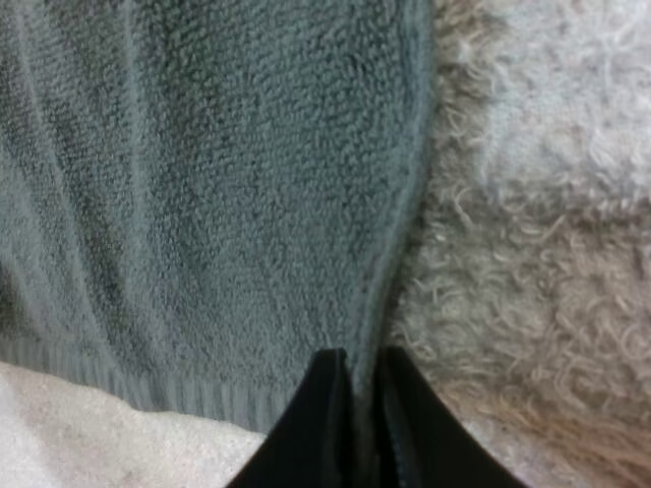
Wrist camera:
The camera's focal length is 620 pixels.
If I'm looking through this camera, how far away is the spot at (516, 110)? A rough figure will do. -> 0.10 m.
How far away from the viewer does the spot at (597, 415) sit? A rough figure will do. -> 0.11 m.
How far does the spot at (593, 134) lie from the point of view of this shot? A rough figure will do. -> 0.09 m.
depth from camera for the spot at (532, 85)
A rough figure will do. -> 0.10 m.
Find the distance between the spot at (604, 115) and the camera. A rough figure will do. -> 0.09 m.
